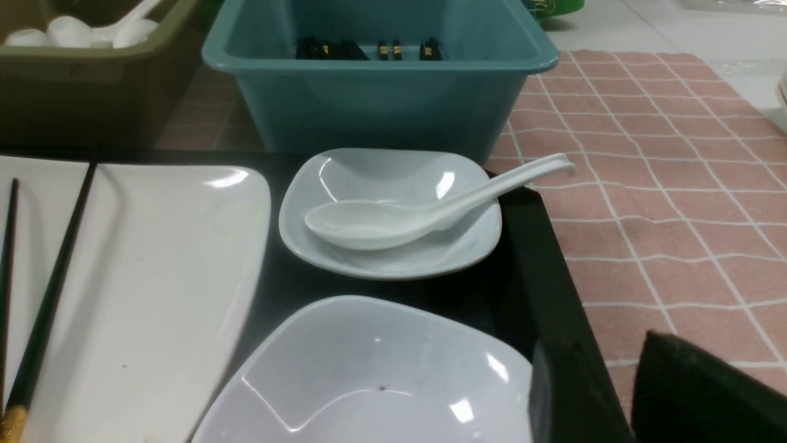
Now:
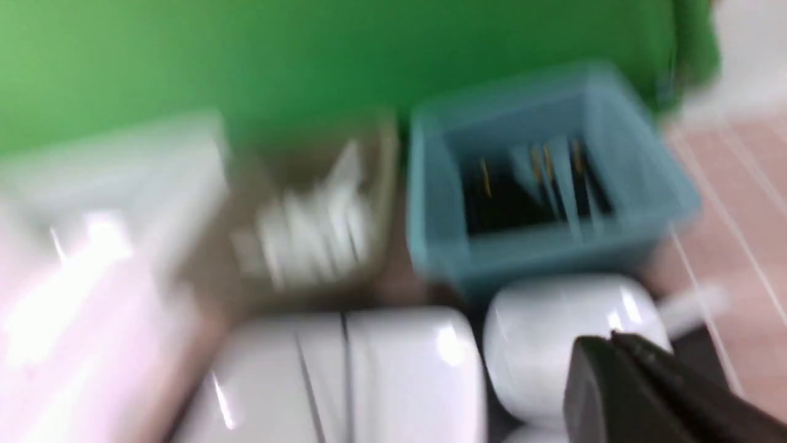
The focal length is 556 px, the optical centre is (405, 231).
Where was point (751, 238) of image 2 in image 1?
[593, 156]
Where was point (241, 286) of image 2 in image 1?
out of view
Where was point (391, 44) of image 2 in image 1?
out of view
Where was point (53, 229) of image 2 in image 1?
out of view
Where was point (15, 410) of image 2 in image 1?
out of view
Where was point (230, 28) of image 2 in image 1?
out of view
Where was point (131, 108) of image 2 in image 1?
out of view
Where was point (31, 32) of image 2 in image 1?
out of view
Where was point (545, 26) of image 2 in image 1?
out of view
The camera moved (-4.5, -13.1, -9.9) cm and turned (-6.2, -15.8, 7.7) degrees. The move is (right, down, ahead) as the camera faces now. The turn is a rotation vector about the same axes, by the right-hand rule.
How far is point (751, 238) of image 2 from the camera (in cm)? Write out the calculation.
Same point in image 1: (593, 156)
Lens distortion: small
Without the rotation = (593, 156) rotated by (6.2, 15.8, -7.7) degrees = (775, 37)
Shift in y = 37 - 238 = -201 px
Pixels from centre = 37 - 231 = -194 px
Depth = (focal length * move down - pixels from centre * move ahead) / shift = (556 * (-13.1) - (-194) * (-9.9)) / (-201) = (-7283.6 - 1920.6) / (-201) = -9204.2 / (-201) = 45.8 cm
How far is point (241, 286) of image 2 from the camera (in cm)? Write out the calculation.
Same point in image 1: out of view, so can't triangulate
Estimated depth ≈ 52.2 cm
